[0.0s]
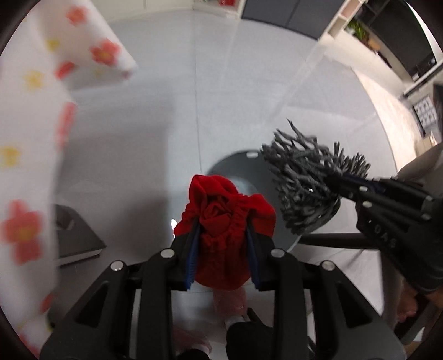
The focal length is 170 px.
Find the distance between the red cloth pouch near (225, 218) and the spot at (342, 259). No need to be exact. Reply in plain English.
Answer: Around 82 centimetres.
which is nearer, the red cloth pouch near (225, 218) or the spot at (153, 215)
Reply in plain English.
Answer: The red cloth pouch near (225, 218) sits closer.
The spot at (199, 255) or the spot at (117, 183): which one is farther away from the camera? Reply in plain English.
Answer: The spot at (117, 183).
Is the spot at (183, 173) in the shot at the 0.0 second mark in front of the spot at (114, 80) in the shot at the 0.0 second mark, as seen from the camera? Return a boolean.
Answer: False
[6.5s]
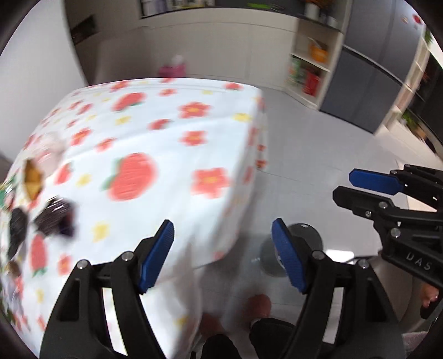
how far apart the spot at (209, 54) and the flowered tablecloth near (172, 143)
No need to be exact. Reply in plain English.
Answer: Approximately 182 centimetres.
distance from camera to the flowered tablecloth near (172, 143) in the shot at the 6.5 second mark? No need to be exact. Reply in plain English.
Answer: I'd say 22 centimetres.
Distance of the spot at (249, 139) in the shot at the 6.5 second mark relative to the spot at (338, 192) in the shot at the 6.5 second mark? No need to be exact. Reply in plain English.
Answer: Around 15 centimetres.
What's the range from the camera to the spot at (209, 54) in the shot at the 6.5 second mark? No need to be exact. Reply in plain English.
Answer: The spot at (209, 54) in the shot at the 6.5 second mark sits about 148 centimetres away.
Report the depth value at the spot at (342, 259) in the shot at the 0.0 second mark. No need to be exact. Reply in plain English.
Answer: Approximately 58 centimetres.
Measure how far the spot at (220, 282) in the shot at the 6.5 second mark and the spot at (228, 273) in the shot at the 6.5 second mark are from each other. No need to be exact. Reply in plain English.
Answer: Somewhere around 6 centimetres.
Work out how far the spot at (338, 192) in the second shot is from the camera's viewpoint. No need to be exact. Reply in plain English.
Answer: Depth: 11 centimetres.
